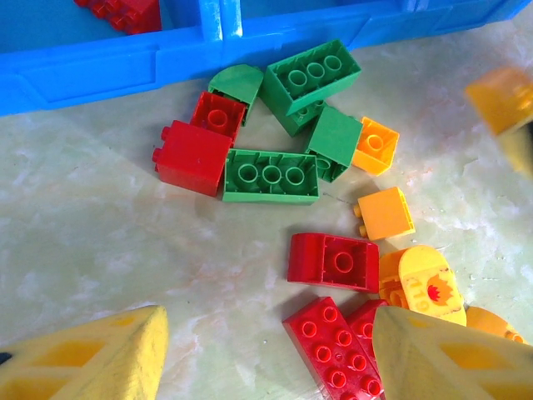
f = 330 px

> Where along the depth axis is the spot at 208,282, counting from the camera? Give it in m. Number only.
0.209
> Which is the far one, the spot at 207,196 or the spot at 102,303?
spot at 207,196
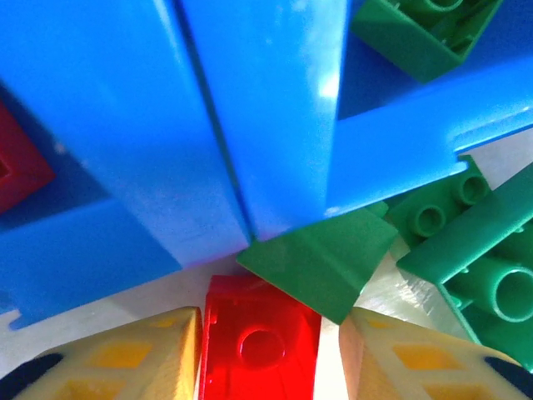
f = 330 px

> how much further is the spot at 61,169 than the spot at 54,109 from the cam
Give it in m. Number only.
0.057
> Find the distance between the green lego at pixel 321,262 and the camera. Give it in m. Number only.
0.080
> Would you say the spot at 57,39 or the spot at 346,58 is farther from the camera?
spot at 346,58
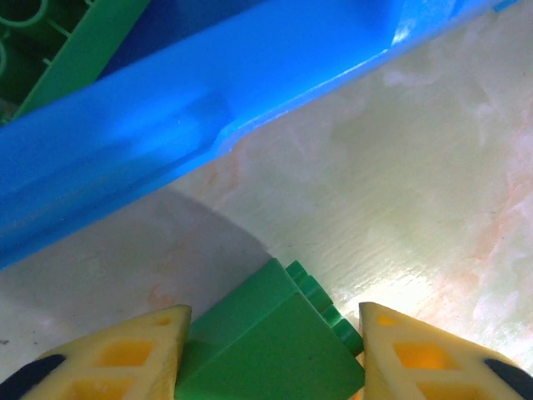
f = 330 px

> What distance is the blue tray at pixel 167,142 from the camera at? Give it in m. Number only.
0.052
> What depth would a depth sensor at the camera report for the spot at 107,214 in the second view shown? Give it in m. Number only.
0.056
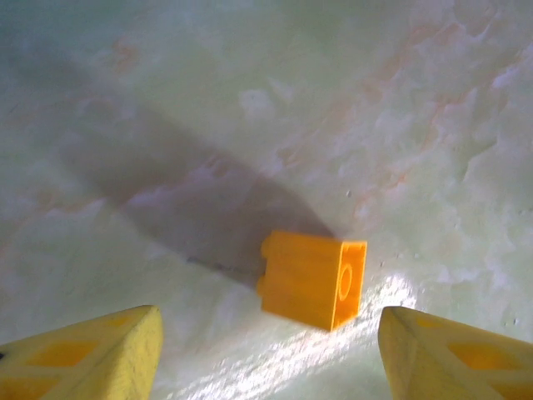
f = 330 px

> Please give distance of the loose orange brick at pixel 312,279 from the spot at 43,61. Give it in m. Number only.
0.130
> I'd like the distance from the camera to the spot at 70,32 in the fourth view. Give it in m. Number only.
0.127
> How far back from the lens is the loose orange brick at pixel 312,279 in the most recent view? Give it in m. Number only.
0.114
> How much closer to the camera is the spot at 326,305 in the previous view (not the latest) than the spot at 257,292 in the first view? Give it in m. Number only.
0.127
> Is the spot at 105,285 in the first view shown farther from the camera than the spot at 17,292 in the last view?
Yep.
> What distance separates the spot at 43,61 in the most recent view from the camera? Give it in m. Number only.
0.125
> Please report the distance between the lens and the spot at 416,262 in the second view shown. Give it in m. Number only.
0.086
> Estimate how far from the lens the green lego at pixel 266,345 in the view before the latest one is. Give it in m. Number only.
0.073
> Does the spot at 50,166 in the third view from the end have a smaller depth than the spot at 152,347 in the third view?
Nope.
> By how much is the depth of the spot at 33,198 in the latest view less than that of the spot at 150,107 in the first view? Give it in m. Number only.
0.113
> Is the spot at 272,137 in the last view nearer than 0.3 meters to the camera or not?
Yep.
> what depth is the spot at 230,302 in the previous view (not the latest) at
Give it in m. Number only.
0.097
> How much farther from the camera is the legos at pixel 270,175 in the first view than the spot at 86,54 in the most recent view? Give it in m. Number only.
0.097
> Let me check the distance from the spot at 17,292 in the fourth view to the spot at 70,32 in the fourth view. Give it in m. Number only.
0.102
